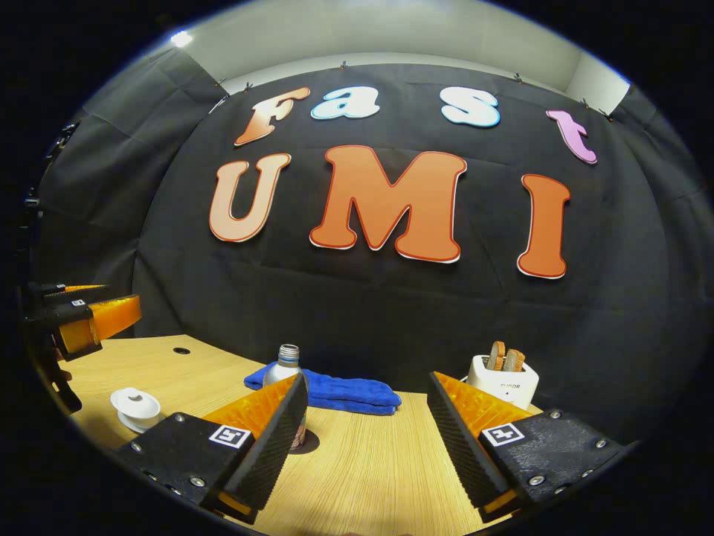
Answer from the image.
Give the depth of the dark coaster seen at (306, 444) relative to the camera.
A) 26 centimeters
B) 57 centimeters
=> A
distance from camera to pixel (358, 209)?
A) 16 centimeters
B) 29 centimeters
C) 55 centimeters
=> C
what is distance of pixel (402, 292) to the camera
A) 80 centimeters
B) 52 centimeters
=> B
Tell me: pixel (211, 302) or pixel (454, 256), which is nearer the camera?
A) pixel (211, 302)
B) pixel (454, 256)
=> B
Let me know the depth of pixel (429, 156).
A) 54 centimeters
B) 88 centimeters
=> A
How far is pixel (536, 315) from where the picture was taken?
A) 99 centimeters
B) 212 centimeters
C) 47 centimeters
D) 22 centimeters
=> C
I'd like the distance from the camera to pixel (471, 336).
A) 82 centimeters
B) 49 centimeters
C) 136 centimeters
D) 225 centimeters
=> B
